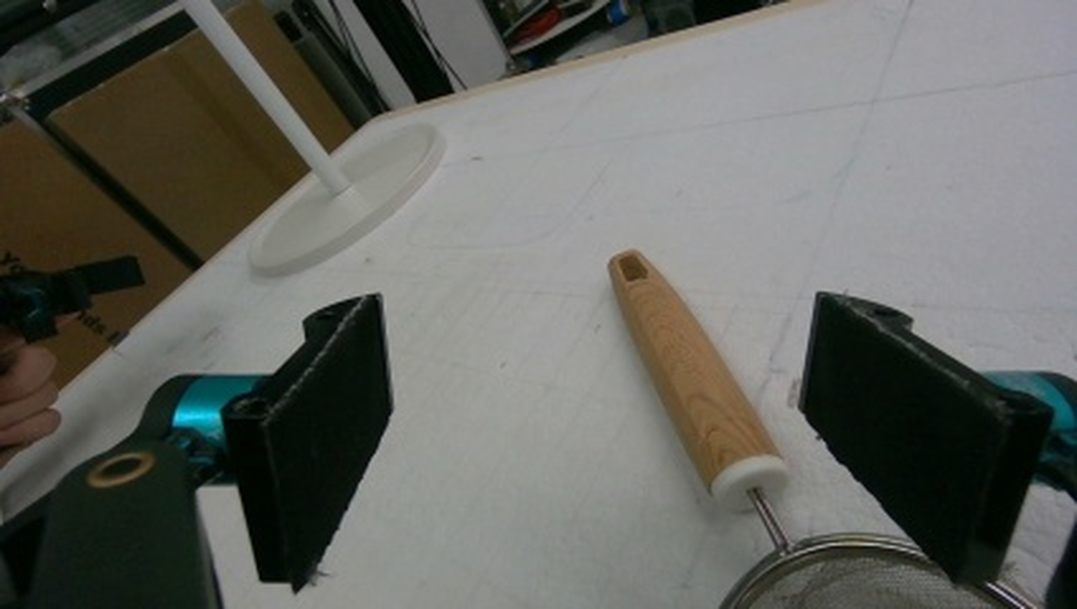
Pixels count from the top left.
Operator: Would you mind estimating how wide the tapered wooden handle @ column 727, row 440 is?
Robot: 2.2 cm.
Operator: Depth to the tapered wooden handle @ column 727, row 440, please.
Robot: 14.6 cm.
